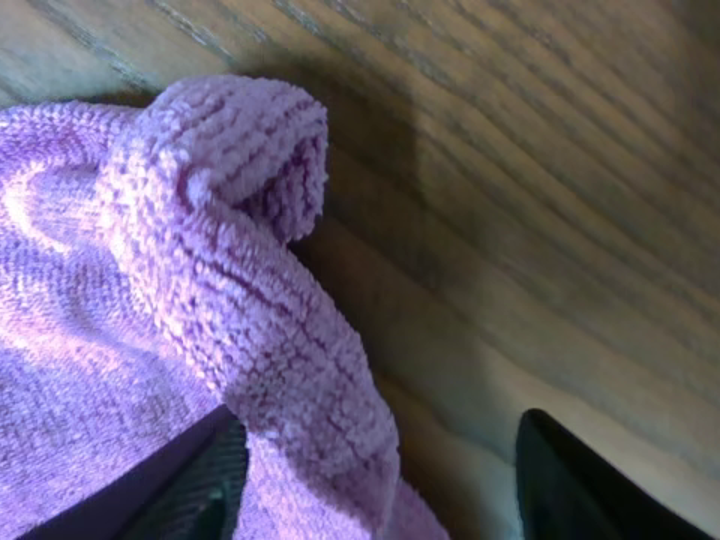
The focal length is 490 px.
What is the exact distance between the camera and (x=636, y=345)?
0.125m

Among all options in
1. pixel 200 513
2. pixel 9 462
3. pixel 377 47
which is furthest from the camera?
pixel 9 462

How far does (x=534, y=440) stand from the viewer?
0.277 ft

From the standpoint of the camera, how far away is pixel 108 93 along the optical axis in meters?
0.108

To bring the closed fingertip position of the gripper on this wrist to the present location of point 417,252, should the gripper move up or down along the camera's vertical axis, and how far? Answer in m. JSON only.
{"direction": "up", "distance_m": 0.039}

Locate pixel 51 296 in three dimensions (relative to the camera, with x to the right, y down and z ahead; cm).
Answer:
(-6.7, 0.6, 10.8)

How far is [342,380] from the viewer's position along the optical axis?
3.51 inches

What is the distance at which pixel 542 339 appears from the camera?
0.124 metres

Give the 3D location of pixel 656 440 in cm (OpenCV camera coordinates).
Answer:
(8.4, 4.8, 13.4)

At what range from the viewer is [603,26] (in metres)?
0.102

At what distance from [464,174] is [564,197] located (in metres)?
0.025

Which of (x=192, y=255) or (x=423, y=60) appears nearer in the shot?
(x=192, y=255)

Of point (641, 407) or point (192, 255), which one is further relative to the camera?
point (641, 407)

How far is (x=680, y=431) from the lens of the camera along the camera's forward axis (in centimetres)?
13.3

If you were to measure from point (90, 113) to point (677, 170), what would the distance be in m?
0.128

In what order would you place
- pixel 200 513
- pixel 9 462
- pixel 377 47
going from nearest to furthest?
pixel 200 513, pixel 377 47, pixel 9 462

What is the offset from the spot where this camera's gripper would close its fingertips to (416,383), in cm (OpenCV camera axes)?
(1.1, -0.4, 3.4)

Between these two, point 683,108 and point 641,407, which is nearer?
point 683,108

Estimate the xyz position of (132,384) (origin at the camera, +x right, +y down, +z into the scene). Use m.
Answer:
(-0.055, 0.028, 0.120)

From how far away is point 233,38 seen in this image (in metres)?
0.104

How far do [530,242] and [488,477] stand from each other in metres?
0.070

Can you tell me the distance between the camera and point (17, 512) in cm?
13.0

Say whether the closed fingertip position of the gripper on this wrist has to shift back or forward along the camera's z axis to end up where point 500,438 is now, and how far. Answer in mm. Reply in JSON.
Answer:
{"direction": "forward", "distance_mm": 39}

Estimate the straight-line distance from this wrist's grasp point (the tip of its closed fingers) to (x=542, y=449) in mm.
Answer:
31

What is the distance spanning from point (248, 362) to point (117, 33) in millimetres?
76

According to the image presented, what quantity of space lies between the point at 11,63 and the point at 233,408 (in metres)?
0.088

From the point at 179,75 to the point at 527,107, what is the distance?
7.7cm
